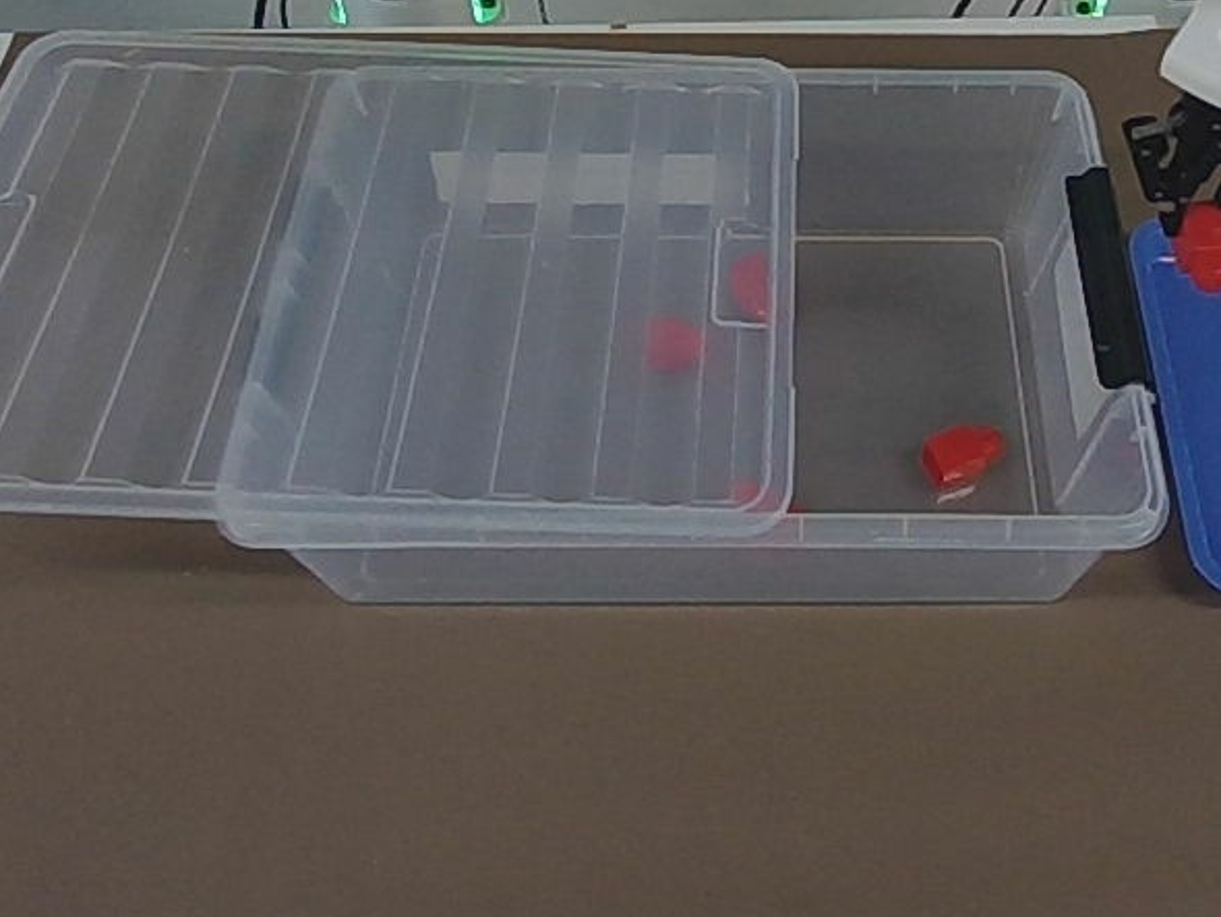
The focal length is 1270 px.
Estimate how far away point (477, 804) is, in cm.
82.9
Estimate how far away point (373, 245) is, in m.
0.87
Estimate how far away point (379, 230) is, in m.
0.87
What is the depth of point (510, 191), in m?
0.90
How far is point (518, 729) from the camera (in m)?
0.86
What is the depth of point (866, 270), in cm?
108.3
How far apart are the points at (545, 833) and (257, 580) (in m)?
0.28
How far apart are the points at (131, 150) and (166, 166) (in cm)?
3.1
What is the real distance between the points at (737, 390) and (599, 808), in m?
0.29
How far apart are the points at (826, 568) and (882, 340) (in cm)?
20.7
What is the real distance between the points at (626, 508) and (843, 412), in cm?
28.1
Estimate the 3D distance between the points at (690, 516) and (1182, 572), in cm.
39.1
